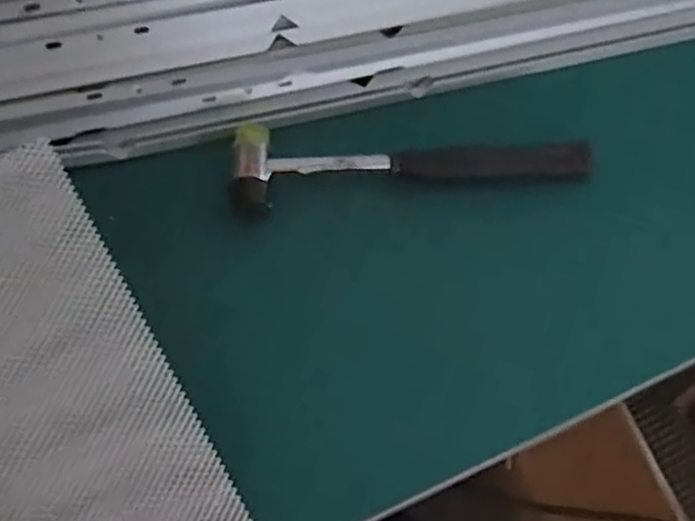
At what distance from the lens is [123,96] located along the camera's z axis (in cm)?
45.7

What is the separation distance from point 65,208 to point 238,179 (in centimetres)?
10.6

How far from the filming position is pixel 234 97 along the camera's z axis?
0.48m

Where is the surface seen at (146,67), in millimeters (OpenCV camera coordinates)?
(-131, -129, 476)

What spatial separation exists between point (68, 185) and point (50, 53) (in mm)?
107

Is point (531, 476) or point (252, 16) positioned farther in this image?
point (531, 476)

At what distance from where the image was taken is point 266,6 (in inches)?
18.37

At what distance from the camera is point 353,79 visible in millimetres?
495

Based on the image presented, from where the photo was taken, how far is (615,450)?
1.921ft

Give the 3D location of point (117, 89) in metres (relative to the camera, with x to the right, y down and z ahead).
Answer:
(-0.144, -0.110, 0.461)

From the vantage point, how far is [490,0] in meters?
0.51

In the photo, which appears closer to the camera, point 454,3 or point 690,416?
point 454,3

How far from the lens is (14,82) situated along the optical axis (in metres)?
0.46

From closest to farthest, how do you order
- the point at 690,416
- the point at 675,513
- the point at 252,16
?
the point at 252,16
the point at 675,513
the point at 690,416

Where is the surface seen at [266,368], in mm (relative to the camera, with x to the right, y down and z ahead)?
(-60, 82, 561)

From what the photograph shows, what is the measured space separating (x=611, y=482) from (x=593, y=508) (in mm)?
28

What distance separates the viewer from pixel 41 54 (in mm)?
447

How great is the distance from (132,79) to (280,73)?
0.311ft

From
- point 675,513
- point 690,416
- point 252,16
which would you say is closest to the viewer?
point 252,16

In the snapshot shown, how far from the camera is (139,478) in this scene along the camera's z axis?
377 mm

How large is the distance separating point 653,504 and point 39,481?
0.46 metres

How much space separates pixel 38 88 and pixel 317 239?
0.21m
